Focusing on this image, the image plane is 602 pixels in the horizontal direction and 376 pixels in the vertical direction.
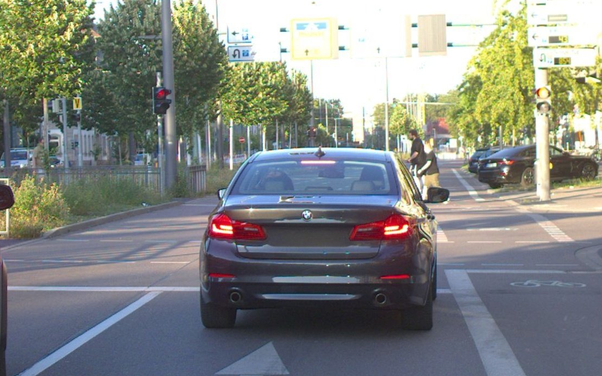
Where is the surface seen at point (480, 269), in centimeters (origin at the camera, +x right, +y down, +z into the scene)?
(209, 94, 2195)

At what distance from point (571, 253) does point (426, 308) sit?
419 inches

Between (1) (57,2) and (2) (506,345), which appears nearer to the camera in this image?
(2) (506,345)

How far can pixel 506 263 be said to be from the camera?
75.6ft

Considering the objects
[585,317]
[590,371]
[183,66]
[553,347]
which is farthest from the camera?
[183,66]

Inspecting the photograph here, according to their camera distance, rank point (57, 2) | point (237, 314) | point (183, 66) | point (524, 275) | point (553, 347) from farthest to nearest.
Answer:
point (183, 66), point (57, 2), point (524, 275), point (237, 314), point (553, 347)

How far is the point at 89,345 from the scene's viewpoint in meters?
13.7

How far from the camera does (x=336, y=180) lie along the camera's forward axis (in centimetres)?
1428

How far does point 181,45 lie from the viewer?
201 ft

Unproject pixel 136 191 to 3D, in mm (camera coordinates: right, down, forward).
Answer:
(-3889, 71, 44204)

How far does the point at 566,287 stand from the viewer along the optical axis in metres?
19.3

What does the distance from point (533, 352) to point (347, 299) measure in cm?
155

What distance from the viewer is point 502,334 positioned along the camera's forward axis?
14707 millimetres

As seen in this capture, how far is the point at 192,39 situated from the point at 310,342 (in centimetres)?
4926

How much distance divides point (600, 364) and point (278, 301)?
274 centimetres

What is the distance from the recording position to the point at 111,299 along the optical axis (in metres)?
17.7

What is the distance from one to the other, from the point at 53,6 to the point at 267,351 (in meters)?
31.9

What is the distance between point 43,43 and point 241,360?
32.1 metres

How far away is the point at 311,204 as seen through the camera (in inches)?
559

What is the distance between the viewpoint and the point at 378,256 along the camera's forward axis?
14203mm

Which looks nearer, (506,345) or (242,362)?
(242,362)

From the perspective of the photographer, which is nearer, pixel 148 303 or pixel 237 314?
pixel 237 314

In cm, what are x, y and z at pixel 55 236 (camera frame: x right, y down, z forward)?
(-376, 73, 2861)
